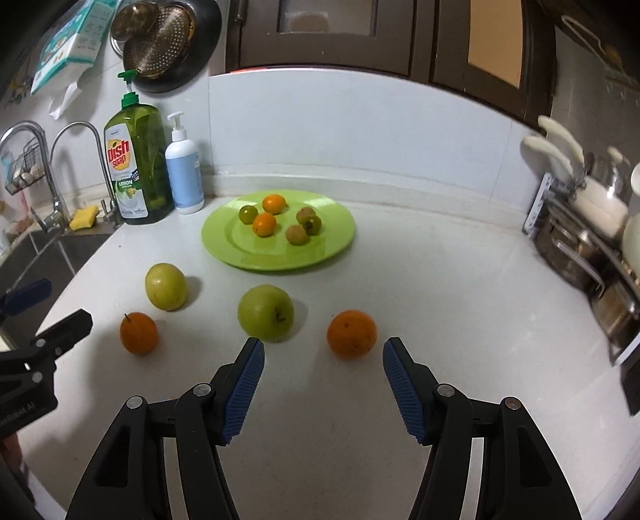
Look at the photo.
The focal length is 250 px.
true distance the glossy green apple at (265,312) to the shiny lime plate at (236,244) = 6.3 in
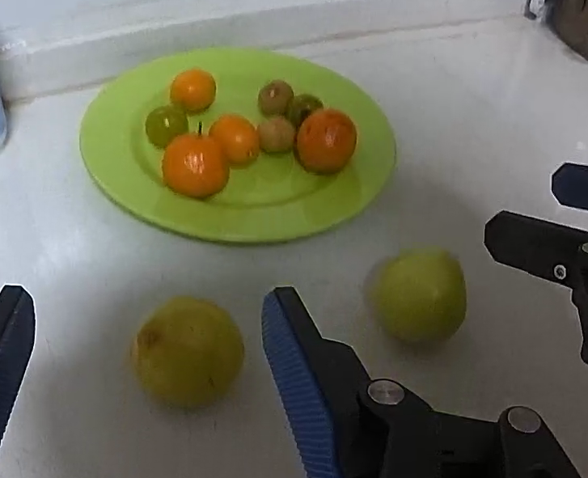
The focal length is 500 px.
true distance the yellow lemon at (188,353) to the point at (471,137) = 12.3 in
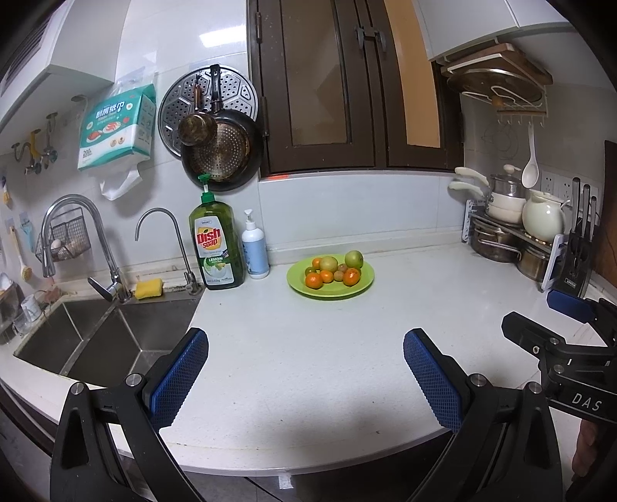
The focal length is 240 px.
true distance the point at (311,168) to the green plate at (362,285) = 15.3 in
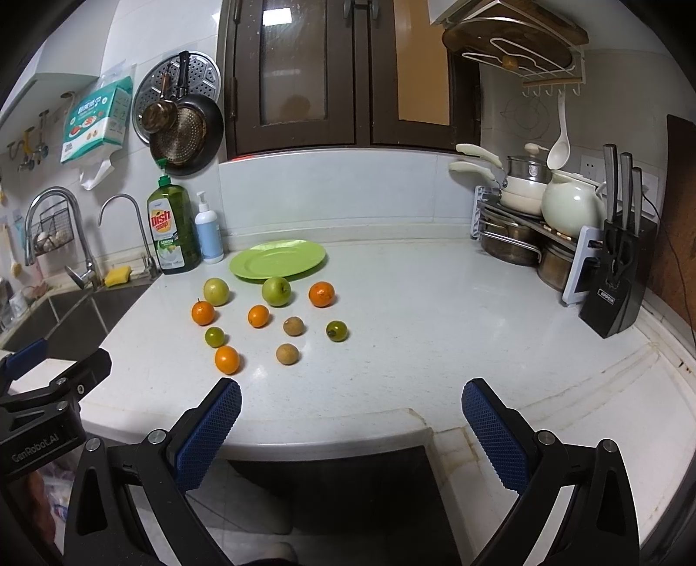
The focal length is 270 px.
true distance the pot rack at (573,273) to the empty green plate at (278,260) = 24.8 in
